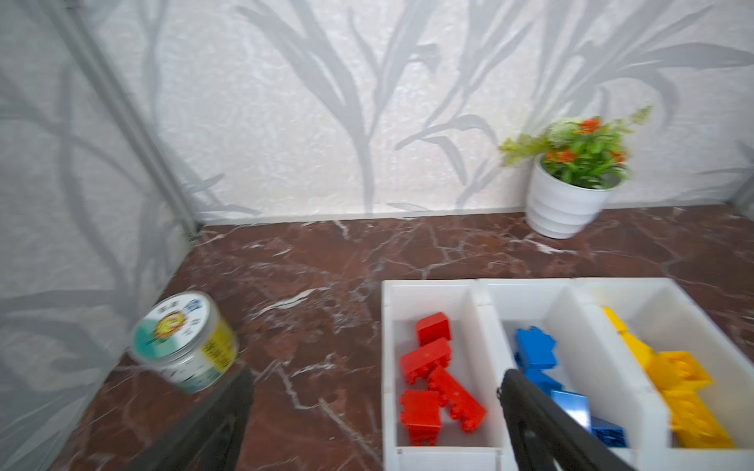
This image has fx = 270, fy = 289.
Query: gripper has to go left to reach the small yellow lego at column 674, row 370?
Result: No.
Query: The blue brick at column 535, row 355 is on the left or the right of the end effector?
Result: right
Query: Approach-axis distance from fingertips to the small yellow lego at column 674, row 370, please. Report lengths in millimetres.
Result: 132
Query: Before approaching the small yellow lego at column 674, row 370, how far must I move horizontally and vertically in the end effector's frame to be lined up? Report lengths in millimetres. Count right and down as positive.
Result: [331, 168]
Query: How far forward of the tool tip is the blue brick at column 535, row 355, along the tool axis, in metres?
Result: 0.146
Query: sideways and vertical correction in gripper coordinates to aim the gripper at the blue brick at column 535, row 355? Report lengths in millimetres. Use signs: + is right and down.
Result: [183, 161]
